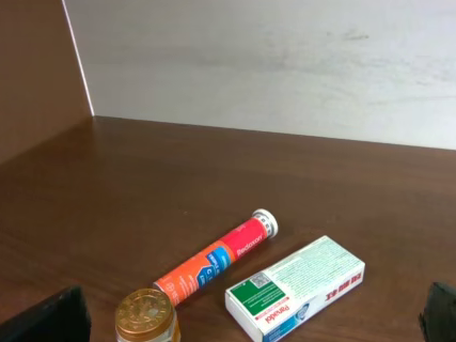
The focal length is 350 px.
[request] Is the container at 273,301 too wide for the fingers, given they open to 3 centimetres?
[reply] yes
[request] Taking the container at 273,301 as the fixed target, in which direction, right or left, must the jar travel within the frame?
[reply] right
